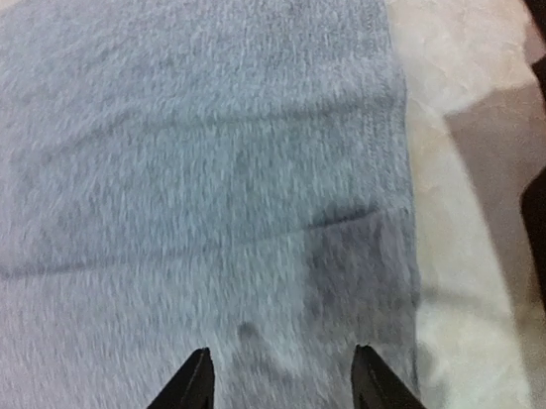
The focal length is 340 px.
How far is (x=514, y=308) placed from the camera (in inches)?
5.44

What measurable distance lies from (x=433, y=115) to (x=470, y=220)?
0.176 ft

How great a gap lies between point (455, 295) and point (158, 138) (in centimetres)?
16.1

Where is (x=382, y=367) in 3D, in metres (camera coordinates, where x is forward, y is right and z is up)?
(0.078, 0.028, -0.043)

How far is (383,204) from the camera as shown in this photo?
146 mm

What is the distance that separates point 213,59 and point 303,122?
0.182 feet

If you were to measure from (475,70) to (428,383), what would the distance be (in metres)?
0.16

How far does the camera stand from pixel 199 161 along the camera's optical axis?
152 millimetres

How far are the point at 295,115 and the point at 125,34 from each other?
10.8 centimetres

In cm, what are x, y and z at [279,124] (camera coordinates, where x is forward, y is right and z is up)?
(15.1, 0.3, 3.6)

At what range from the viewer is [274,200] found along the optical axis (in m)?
0.15

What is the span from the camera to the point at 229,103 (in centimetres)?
15.3

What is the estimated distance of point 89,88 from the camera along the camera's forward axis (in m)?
0.16

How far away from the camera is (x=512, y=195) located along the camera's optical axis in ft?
0.47

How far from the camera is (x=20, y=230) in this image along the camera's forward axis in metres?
0.16

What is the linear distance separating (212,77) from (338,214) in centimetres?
8.8

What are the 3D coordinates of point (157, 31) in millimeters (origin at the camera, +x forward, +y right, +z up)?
(159, -63, 93)

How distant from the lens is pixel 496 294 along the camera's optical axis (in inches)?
5.50
